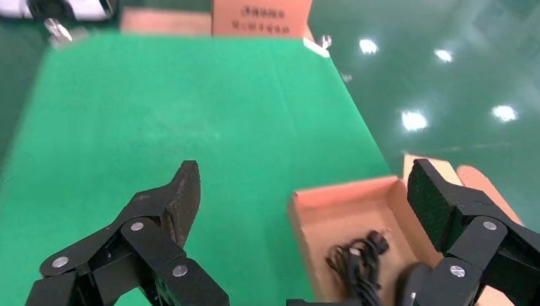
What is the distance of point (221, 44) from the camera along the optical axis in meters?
0.744

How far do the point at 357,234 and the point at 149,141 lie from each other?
13.93 inches

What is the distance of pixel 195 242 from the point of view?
436mm

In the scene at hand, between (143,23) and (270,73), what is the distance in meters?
1.248

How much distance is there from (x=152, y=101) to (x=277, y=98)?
232 mm

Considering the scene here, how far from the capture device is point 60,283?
0.267 ft

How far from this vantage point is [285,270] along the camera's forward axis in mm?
430

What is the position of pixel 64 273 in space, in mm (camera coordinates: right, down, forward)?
(-53, 31, 86)

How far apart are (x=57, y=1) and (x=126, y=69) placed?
1357 mm

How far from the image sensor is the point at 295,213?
1.533 ft

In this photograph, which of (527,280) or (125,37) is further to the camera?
(125,37)

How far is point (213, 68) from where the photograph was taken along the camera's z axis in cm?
68.3

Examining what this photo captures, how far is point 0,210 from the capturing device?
1.384ft

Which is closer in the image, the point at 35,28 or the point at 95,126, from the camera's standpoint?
the point at 95,126

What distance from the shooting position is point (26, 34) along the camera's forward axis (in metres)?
1.605

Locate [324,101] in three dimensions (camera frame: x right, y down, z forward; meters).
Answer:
(0.112, -0.107, 0.672)

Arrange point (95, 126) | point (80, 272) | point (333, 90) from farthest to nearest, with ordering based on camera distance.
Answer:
point (333, 90) → point (95, 126) → point (80, 272)

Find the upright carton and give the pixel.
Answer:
[264,1]
